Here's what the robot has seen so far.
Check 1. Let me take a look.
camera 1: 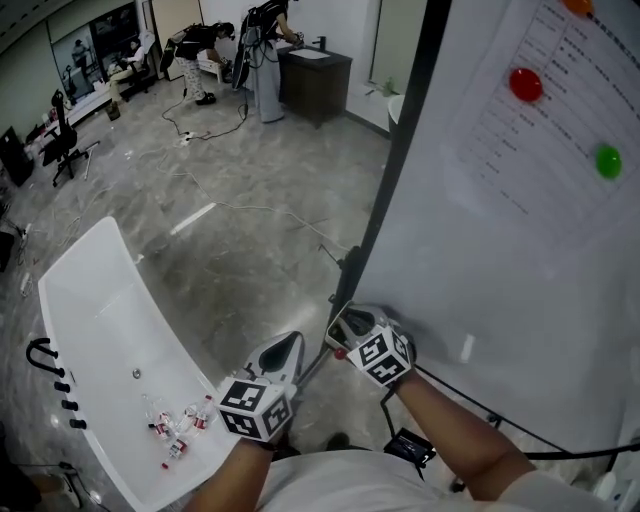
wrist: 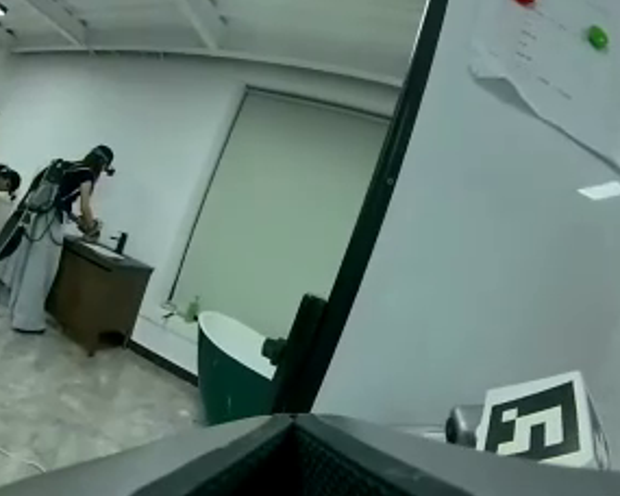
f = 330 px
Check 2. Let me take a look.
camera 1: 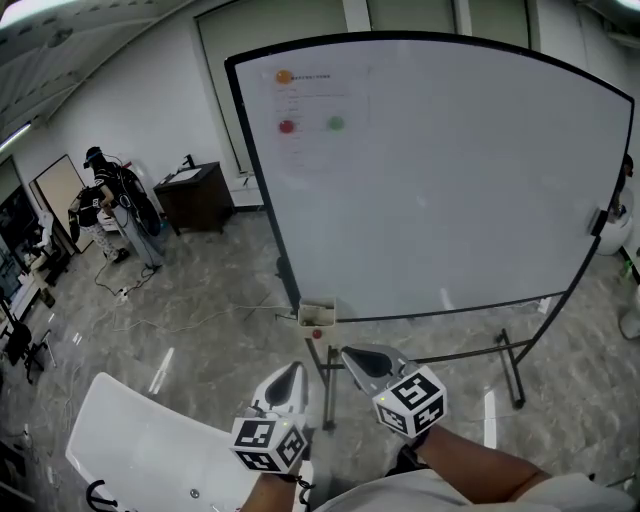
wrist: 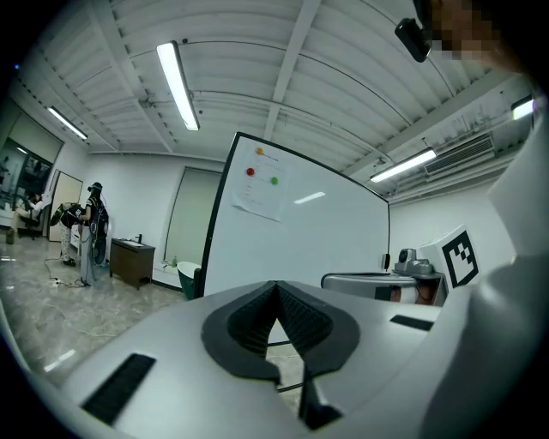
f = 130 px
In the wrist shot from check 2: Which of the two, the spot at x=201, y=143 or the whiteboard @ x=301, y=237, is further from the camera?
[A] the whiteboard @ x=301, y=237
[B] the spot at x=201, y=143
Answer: B
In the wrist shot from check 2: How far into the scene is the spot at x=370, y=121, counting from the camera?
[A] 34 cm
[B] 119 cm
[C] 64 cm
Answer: B
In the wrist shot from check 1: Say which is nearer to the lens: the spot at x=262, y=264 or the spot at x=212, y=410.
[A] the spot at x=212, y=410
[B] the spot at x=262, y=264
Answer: A
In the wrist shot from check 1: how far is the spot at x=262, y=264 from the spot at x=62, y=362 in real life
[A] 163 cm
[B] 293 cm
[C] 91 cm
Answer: A
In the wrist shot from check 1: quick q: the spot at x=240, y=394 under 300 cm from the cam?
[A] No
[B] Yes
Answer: B
